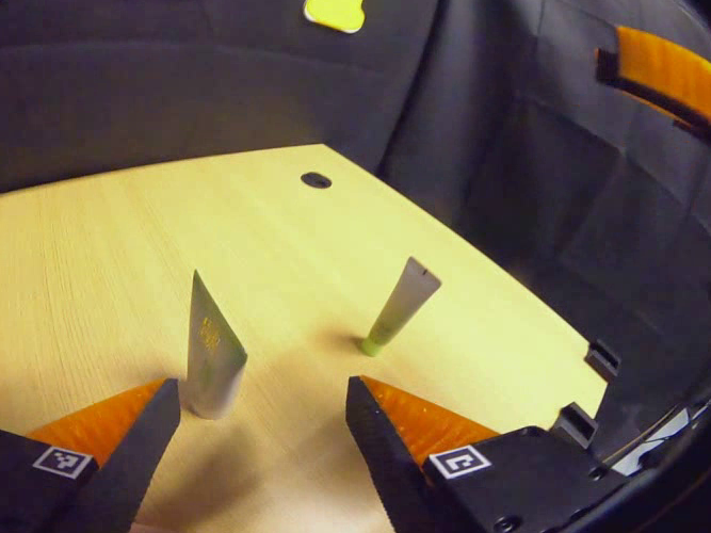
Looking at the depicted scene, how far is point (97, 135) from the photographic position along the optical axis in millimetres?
307

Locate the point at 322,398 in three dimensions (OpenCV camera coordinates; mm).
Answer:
(-23, 136, 290)

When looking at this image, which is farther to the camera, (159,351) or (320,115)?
(320,115)

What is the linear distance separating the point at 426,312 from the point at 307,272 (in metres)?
0.161

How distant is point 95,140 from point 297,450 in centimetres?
45.9

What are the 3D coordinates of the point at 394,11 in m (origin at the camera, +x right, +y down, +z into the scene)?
(0.124, -0.551, 0.494)

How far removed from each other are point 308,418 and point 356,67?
63.7 cm

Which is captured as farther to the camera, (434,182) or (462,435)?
(434,182)

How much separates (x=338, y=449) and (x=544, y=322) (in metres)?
0.424

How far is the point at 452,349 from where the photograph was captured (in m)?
0.391

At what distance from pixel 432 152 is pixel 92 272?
0.856 meters

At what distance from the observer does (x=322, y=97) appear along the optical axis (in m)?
0.546

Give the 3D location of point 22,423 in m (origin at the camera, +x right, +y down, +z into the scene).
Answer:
(-0.245, 0.162, 0.146)

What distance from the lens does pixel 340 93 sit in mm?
572

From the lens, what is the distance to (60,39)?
17.1 centimetres

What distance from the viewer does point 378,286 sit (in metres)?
0.430

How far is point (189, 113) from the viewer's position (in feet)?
1.265

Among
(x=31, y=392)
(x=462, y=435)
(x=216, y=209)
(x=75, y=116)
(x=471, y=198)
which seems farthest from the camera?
(x=471, y=198)

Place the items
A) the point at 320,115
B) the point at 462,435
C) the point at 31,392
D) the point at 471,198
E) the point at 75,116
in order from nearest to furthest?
1. the point at 462,435
2. the point at 31,392
3. the point at 75,116
4. the point at 320,115
5. the point at 471,198

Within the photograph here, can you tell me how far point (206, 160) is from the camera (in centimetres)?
49.7

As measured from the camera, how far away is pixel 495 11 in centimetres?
59.8

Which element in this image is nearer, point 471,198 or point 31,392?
point 31,392

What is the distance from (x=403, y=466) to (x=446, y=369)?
29.5 centimetres
